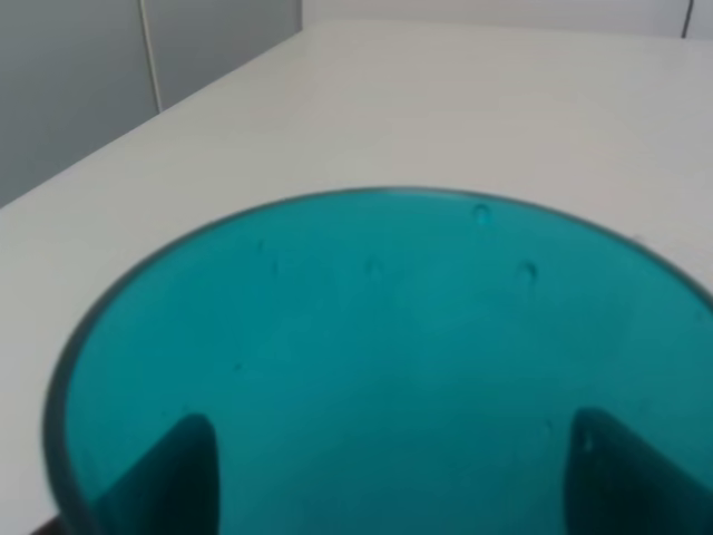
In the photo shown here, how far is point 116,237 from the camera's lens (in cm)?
28.1

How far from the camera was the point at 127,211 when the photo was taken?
301 millimetres

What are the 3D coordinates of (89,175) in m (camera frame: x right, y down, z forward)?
(-0.133, -0.047, 0.333)

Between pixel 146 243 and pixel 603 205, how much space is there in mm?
205

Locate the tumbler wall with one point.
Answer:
[378,356]

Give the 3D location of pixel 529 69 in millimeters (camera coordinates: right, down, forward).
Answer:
(127, -154, 518)

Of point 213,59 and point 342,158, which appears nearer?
point 342,158

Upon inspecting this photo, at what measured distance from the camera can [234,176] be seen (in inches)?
13.20

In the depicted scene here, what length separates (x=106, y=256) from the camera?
0.268 meters

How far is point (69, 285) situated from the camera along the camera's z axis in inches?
9.81

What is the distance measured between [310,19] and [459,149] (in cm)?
42.4

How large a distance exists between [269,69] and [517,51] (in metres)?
0.210

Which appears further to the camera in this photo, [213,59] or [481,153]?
[213,59]

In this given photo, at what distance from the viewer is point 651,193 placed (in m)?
0.329

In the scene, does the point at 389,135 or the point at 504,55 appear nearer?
the point at 389,135

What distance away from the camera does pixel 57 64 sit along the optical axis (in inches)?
18.08

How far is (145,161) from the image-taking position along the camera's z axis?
349 mm

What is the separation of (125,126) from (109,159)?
0.674ft
